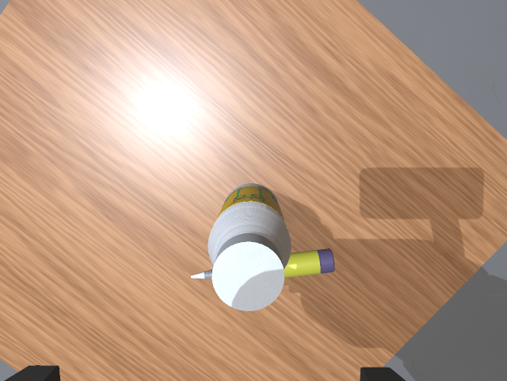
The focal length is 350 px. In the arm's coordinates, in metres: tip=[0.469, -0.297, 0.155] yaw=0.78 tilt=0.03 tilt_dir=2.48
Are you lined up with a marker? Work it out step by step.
Marker: at (299, 264)
Where the gripper would land: (229, 273)
Error right in the image ≈ 0.044 m
Error up in the image ≈ -0.038 m (as if seen from straight overhead; perspective puts the point's pixel above the landing spot)
Image right, in the arm's axes = (cos(yaw), sin(yaw)) = (cos(0.78), sin(0.78)) = (0.711, 0.703)
Image up, in the arm's axes = (-sin(yaw), cos(yaw)) = (-0.703, 0.711)
Move = error right · image right + error up · image up = 0.044 · (0.711, 0.703) + (-0.038) · (-0.703, 0.711) = (0.058, 0.004) m
Target = tip + move = (0.469, -0.297) + (0.058, 0.004) = (0.527, -0.293) m
Distance to move = √(0.058² + 0.004²) = 0.058 m
Lined up (within 0.02 m)? 0.058 ≥ 0.02, so no
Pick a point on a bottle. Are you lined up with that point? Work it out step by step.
Bottle: at (249, 252)
Where the gripper would land: (229, 273)
Error right in the image ≈ 0.008 m
Error up in the image ≈ 0.010 m
Image right, in the arm's axes = (cos(yaw), sin(yaw)) = (cos(0.78), sin(0.78)) = (0.711, 0.703)
Image up, in the arm's axes = (-sin(yaw), cos(yaw)) = (-0.703, 0.711)
Move = error right · image right + error up · image up = 0.008 · (0.711, 0.703) + 0.010 · (-0.703, 0.711) = (-0.001, 0.013) m
Target = tip + move = (0.469, -0.297) + (-0.001, 0.013) = (0.468, -0.284) m
Distance to move = √((-0.001)² + 0.013²) = 0.013 m
Lined up (within 0.02 m)? 0.013 < 0.02, so yes
